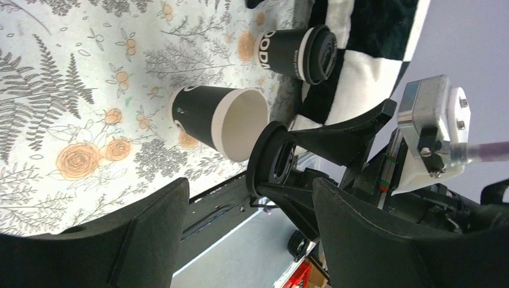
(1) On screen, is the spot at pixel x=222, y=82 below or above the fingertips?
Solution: Above
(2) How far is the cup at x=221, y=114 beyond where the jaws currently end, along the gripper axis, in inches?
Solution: Approximately 4.5 in
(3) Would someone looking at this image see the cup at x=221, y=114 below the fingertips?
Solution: No
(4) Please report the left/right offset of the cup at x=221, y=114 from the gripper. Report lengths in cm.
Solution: Left by 3.3 cm
